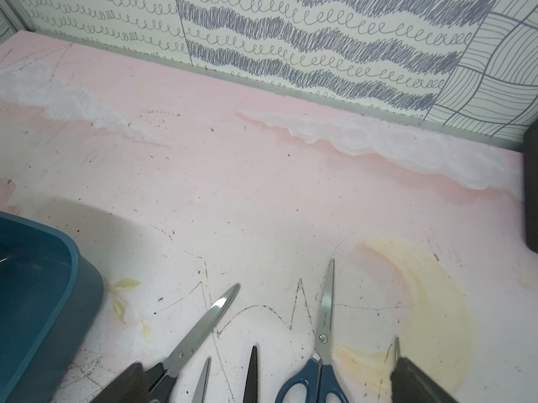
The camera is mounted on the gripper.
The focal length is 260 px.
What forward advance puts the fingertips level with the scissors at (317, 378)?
9.0cm
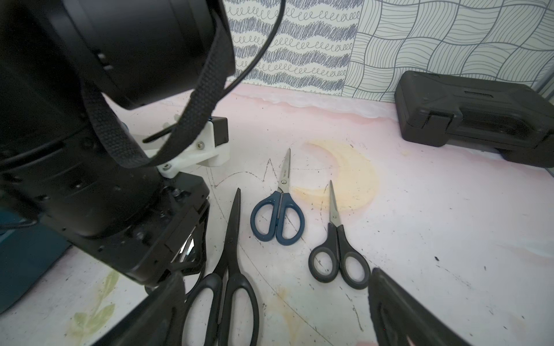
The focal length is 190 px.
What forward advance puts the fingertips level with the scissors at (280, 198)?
15.8cm
